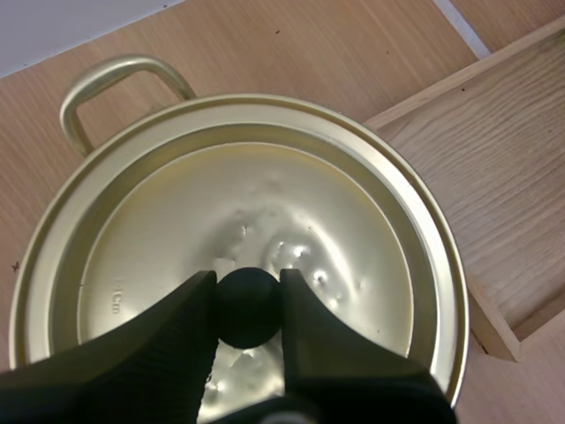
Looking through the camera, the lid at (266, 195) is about 0.143 m away.
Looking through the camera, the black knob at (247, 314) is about 0.115 m away.
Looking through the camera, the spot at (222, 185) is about 0.143 m away.
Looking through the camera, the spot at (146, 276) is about 0.132 m away.
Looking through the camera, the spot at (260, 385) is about 0.128 m away.
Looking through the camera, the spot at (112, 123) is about 0.218 m away.
